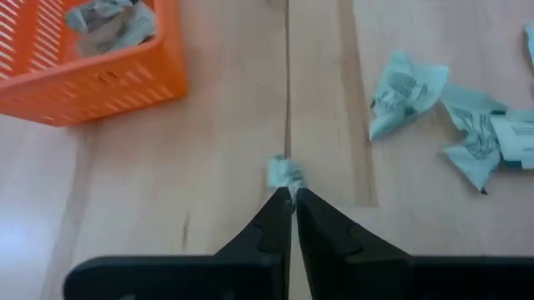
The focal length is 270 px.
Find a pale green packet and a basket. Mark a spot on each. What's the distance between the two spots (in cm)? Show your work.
Pale green packet: at (412, 82), depth ≈ 14.7 cm
Basket: at (63, 88), depth ≈ 13.2 cm
Gap in the image plane ≈ 18.0 cm
Depth gap = 14.7 - 13.2 = 1.5 cm
Straight-line distance = √(gap in the image plane² + depth gap²) = √(18.0² + 1.5²) = 18.1 cm
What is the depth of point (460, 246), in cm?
12.3
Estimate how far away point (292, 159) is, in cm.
14.9
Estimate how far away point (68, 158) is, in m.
0.167
